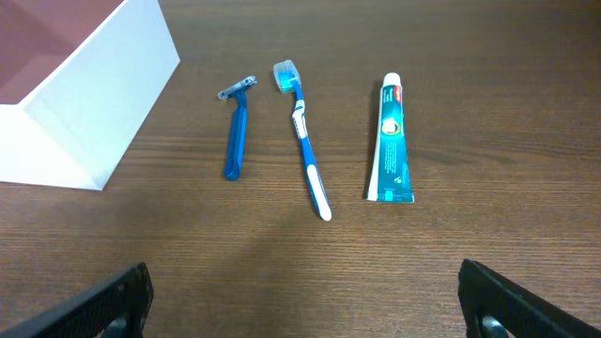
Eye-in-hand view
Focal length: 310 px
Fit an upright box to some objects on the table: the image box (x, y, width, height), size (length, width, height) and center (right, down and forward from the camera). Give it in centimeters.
- teal toothpaste tube: [367, 73, 47, 130]; [13.2, 3.4, 2.4]; [8.2, -3.2, 27.4] cm
- blue razor: [273, 60, 58, 161]; [18.5, 2.4, 1.7]; [0.3, -3.8, 28.7] cm

